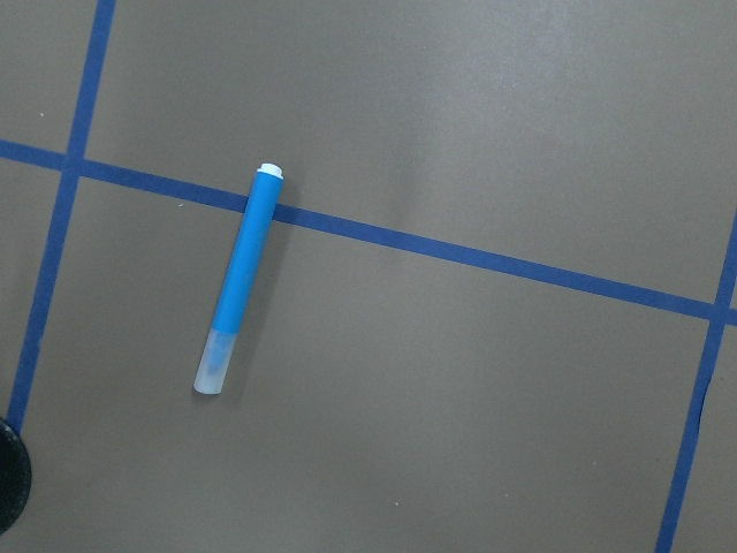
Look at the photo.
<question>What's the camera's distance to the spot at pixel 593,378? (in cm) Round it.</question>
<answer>The camera is 32cm from the spot at pixel 593,378.</answer>
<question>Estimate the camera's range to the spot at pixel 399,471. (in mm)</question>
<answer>Depth: 316mm.</answer>
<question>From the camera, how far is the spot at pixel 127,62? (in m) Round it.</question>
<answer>Looks like 0.30m.</answer>
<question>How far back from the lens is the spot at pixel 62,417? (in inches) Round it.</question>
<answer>That's 12in.</answer>
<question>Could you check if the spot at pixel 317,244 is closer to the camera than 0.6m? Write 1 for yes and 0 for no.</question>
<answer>1</answer>
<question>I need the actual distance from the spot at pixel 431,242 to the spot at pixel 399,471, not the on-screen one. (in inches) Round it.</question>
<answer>I'd say 5in.</answer>
